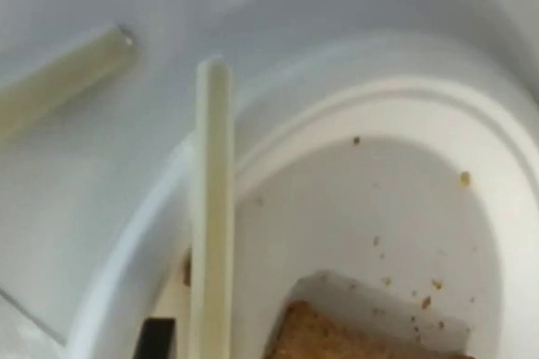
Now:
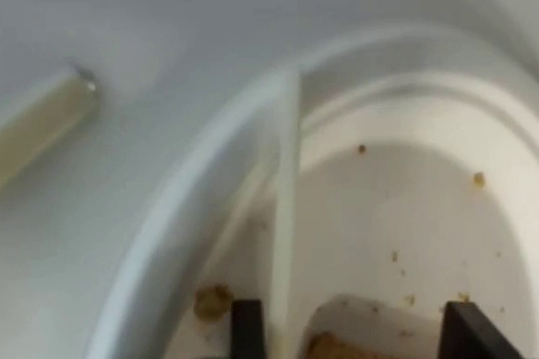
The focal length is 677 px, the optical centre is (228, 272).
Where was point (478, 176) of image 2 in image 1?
[465, 175]
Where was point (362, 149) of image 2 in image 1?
[357, 140]
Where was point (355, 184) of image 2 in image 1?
[350, 166]
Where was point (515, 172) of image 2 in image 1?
[500, 180]
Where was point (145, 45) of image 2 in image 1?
[181, 13]
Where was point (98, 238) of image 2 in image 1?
[115, 176]
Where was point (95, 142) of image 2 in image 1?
[125, 91]
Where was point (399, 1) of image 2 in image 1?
[416, 7]
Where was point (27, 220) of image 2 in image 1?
[57, 149]
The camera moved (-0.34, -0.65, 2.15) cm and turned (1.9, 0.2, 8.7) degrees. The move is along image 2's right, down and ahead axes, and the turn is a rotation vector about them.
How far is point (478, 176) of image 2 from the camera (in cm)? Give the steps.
Same point in image 1: (465, 175)
Lens distortion: small
Without the rotation = (465, 175) rotated by (-1.9, -0.2, -8.7) degrees = (446, 164)
Shift in x = 446 - 478 = -32 px
Pixels from centre = 446 - 228 = 218 px
Depth = (focal length · move right - pixels from centre · move ahead) / shift = (677 · (-0.34) - 218 · 2.15) / (-32) = (-230.18 - 468.7) / (-32) = -698.88 / (-32) = 21.8 cm
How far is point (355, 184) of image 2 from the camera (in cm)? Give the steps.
Same point in image 1: (350, 166)
Lens distortion: small
Without the rotation = (350, 166) rotated by (-1.9, -0.2, -8.7) degrees = (331, 172)
Shift in x = 331 - 355 = -24 px
Pixels from centre = 331 - 228 = 103 px
Depth = (focal length · move right - pixels from centre · move ahead) / shift = (677 · (-0.34) - 103 · 2.15) / (-24) = (-230.18 - 221.45) / (-24) = -451.63 / (-24) = 18.8 cm
